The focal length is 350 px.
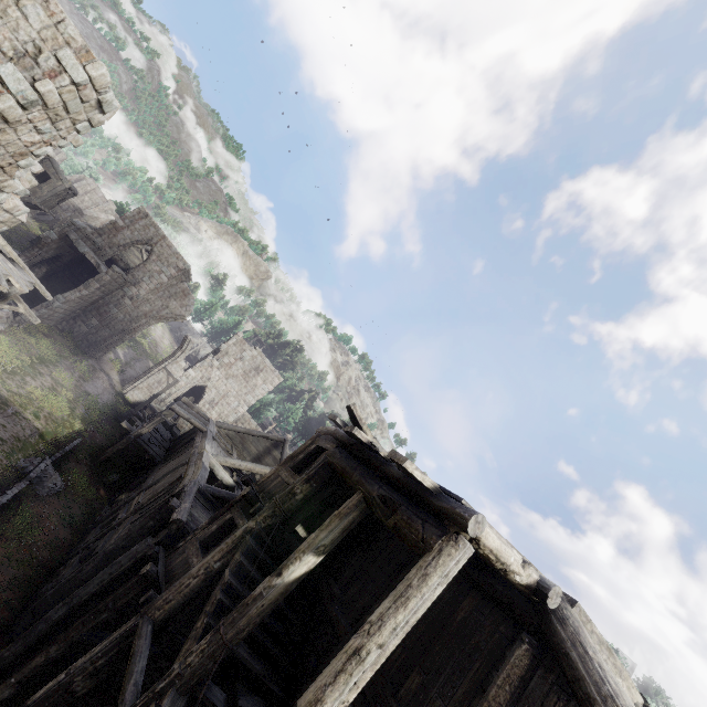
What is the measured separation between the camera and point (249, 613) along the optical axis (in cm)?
573

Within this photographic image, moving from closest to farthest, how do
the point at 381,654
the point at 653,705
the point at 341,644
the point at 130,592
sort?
the point at 381,654, the point at 341,644, the point at 130,592, the point at 653,705

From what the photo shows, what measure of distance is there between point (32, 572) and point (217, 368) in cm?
2130

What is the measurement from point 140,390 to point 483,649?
1242 inches

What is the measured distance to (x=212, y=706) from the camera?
5492mm

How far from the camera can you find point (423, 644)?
19.6ft

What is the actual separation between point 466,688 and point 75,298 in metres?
29.8

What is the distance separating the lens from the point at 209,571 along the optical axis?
7.56m

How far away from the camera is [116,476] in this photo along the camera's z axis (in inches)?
765

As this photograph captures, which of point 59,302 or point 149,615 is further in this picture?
point 59,302

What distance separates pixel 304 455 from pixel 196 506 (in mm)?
4537

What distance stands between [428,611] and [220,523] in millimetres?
5665

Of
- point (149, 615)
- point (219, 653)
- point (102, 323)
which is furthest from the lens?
point (102, 323)

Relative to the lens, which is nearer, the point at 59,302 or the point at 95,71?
the point at 95,71

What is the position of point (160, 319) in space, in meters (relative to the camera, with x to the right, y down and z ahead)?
(-16.59, -2.90, 30.42)

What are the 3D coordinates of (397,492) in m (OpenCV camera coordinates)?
(0.78, 2.47, 6.30)

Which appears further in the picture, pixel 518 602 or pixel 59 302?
pixel 59 302

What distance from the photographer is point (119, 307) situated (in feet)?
94.3

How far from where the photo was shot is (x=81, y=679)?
6719mm

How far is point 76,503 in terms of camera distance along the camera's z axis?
16.0m

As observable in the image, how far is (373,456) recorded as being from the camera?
7.21 m

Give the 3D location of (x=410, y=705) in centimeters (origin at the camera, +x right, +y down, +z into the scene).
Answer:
(86, 533, 536)

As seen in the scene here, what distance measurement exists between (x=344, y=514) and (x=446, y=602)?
2.40m
